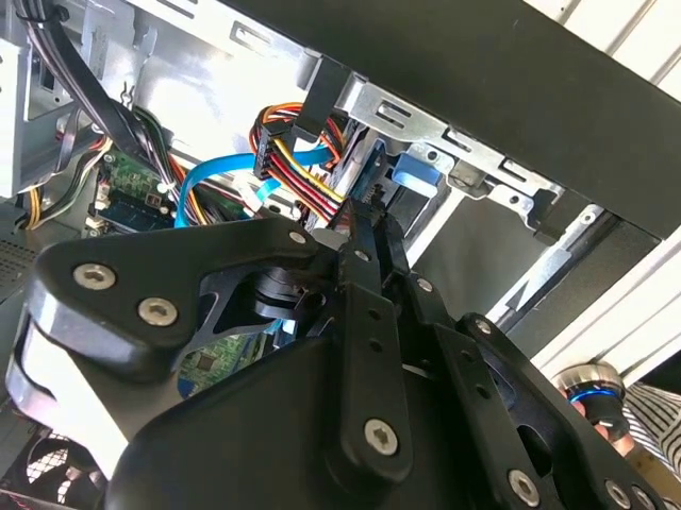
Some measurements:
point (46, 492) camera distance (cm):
31.2
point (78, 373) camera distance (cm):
6.9
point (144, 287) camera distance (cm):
7.7
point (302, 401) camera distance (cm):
7.5
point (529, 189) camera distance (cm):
14.3
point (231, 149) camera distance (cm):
31.7
